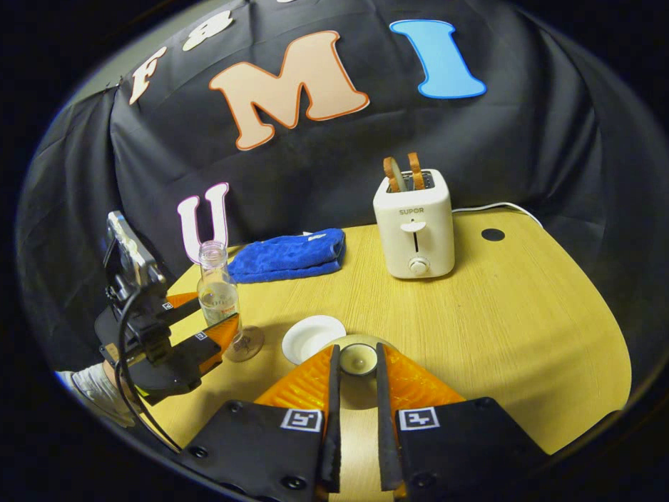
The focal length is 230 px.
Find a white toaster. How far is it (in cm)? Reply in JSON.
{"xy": [411, 211], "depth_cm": 33.0}
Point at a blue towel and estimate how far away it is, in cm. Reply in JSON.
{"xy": [259, 265], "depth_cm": 55.9}
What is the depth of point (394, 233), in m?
0.361
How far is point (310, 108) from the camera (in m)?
0.480
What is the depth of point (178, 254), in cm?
68.0
